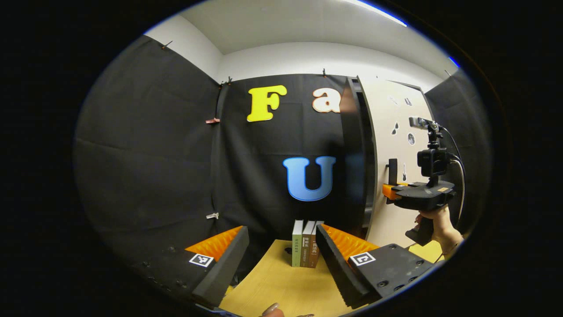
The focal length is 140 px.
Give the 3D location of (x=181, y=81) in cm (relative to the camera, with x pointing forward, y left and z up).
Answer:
(51.5, 54.4, 49.9)

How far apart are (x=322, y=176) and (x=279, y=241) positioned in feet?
1.953

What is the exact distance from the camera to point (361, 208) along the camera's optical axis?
1.375ft

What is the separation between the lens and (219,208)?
0.826 meters

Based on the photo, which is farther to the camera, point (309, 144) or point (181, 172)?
point (309, 144)

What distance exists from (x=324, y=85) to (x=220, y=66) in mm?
1048

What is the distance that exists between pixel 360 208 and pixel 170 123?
0.931 metres

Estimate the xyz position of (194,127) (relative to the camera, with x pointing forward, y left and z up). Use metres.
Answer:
(0.688, 0.495, 0.220)

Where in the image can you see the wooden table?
(277, 288)

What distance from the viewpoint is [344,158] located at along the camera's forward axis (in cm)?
80.6

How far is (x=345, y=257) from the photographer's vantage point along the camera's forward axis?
72mm

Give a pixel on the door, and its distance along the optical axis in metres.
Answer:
(396, 145), 0.375 metres

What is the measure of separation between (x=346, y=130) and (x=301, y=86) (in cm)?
53.0

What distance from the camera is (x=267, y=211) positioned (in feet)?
2.815

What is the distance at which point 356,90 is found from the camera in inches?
16.69

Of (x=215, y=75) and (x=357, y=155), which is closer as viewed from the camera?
(x=357, y=155)

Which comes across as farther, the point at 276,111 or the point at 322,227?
the point at 276,111

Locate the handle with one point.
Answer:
(393,169)

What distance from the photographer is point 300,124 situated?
87.9 cm

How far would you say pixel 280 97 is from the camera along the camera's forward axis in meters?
0.902
